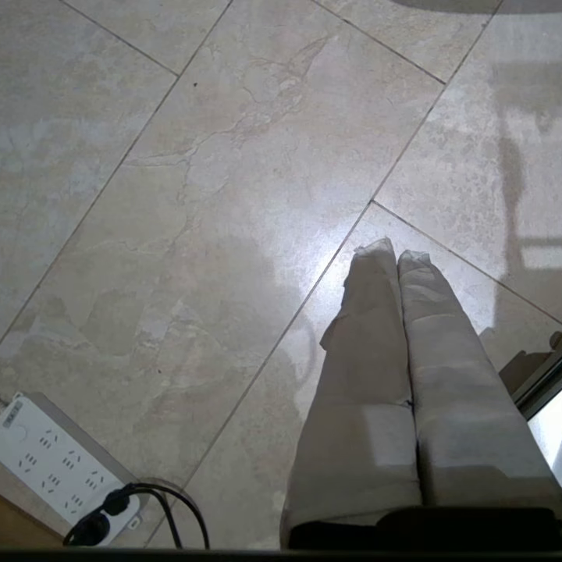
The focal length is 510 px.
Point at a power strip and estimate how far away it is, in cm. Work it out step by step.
Location: (34, 439)
Opposite edges: (3, 411), (102, 501)
Size in pixels = √((102 - 3)² + (501 - 411)²) = 134 px
Real size ≈ 18.3 cm
Distance from the camera = focal length × real size / size in pixels = 510 × 18.3 / 134 = 69.6 cm
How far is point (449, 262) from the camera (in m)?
0.723
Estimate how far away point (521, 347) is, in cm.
71.6
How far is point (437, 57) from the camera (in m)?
0.740
